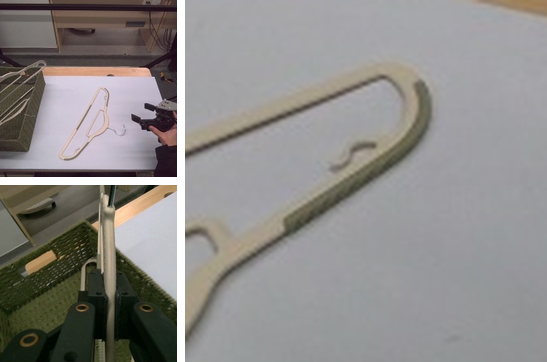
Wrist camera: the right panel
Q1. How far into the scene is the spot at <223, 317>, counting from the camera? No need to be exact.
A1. about 27cm

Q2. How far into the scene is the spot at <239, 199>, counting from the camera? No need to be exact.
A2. about 32cm

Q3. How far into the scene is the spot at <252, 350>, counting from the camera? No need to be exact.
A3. about 26cm

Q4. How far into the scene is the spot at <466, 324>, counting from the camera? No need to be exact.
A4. about 27cm

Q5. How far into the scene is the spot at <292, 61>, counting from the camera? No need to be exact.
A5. about 40cm

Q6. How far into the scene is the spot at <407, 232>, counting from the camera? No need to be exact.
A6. about 30cm

